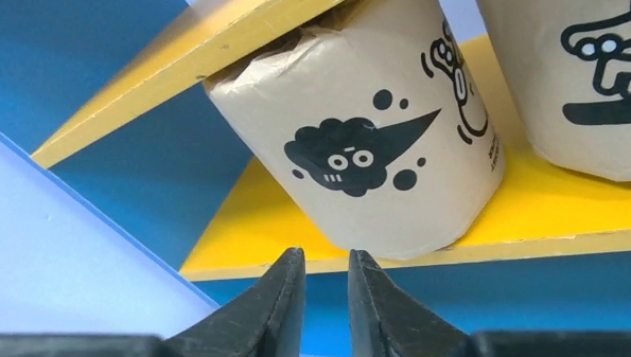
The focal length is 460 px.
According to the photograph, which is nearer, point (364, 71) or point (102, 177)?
point (364, 71)

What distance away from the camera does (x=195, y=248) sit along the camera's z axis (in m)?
0.383

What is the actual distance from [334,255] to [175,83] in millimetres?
125

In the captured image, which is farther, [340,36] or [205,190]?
[205,190]

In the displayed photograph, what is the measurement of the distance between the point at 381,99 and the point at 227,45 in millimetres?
59

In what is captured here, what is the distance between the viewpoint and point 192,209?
39.3cm

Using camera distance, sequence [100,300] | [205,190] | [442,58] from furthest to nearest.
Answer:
1. [100,300]
2. [205,190]
3. [442,58]

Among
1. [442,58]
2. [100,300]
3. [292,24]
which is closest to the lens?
[292,24]

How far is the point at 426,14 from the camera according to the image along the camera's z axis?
171mm

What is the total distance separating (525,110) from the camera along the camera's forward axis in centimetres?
18.4

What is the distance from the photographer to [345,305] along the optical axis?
420 mm

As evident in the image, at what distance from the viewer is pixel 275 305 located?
94 millimetres

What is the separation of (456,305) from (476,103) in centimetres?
19.7

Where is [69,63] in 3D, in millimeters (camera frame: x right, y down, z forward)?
(-178, -83, 343)

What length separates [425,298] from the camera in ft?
1.210

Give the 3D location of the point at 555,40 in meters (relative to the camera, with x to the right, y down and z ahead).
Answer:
(0.077, -0.044, 0.146)

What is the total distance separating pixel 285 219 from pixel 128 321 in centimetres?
27.8

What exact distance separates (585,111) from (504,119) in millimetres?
94

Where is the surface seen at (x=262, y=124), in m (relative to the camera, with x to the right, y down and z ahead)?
(-0.021, -0.021, 0.185)

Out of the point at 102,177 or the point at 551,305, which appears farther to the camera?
the point at 102,177

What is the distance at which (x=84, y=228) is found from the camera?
1.525 ft

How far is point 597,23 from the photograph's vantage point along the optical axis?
5.27 inches

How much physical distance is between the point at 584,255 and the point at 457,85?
19.8cm
